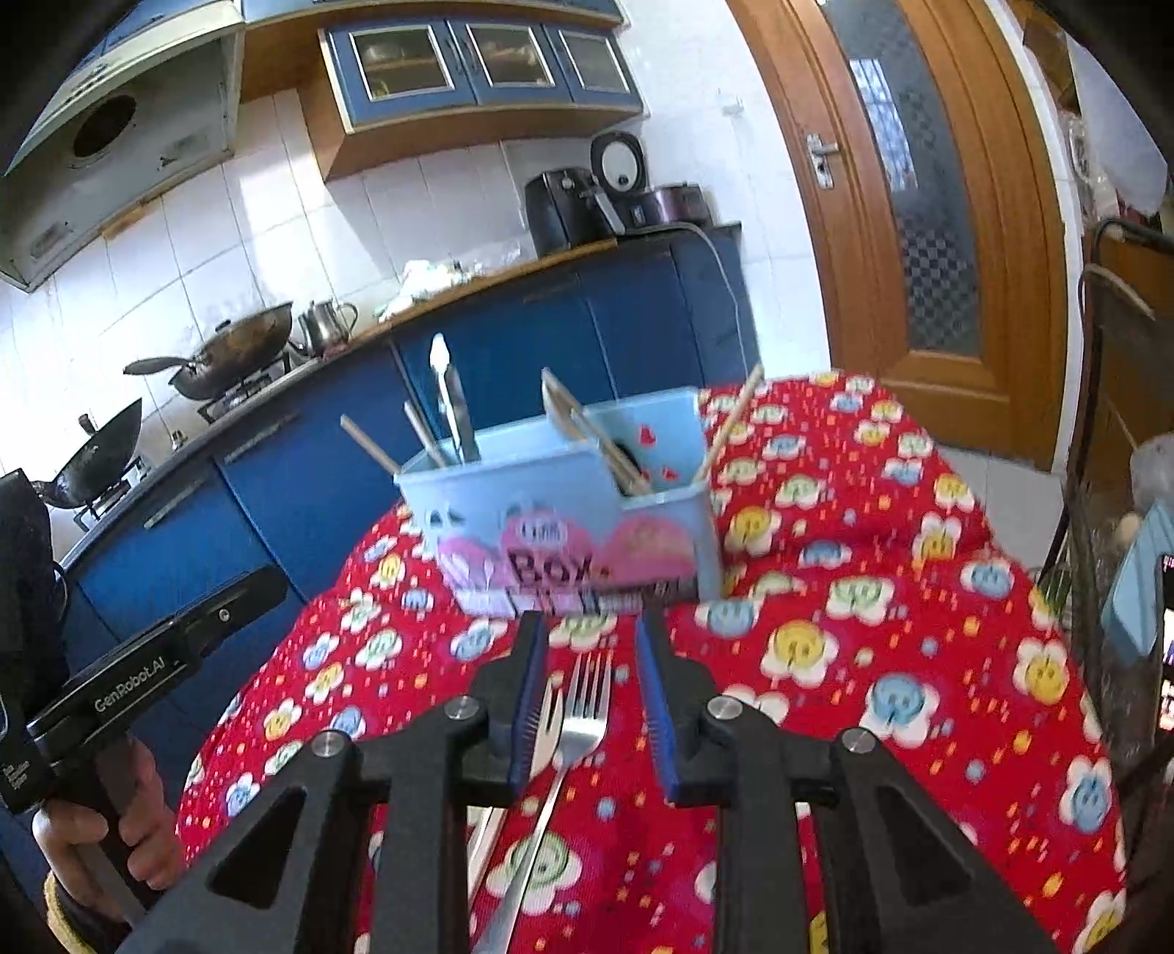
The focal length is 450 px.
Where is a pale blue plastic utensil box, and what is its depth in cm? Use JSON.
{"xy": [532, 525], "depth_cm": 25.2}
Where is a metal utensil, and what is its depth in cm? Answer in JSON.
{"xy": [491, 820], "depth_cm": 16.7}
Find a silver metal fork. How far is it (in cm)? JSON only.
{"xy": [585, 723], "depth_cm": 20.5}
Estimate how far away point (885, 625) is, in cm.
19.1
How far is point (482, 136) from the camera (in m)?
1.045
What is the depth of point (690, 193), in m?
1.192
